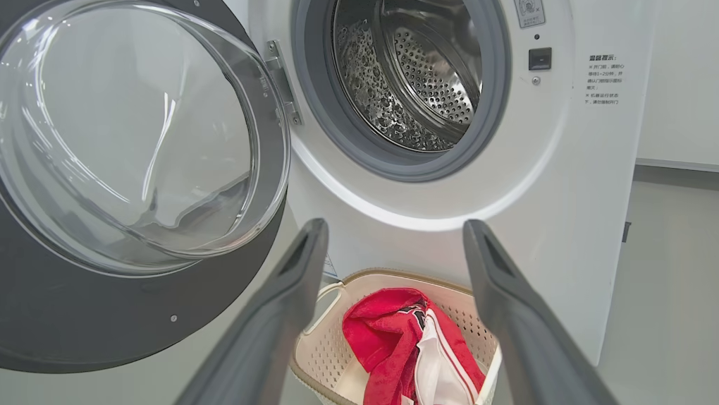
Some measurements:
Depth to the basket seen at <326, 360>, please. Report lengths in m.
0.565 meters from the camera.
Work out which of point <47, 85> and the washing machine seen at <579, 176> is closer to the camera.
Point <47, 85>, I think.
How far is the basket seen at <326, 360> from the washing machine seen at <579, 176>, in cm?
~46.5 centimeters
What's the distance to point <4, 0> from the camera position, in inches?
It's 11.3 inches away.
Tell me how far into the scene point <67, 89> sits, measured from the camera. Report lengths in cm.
Estimated at 32.1 centimeters.
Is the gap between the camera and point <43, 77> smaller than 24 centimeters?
no
